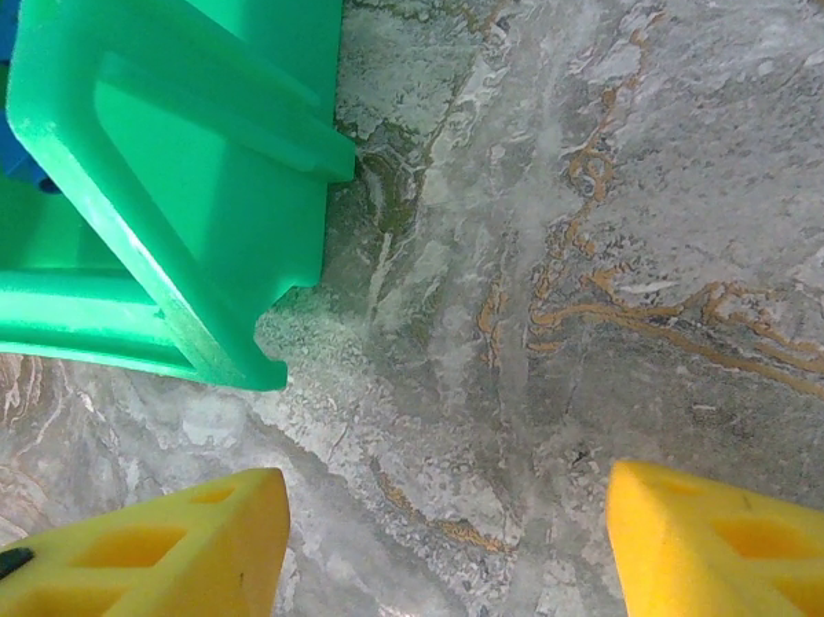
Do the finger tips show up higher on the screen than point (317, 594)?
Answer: yes
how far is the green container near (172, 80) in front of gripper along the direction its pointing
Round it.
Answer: ~0.02 m
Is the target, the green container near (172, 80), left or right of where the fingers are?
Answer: left
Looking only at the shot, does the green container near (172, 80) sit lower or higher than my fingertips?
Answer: higher
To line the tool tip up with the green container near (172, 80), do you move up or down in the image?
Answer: up
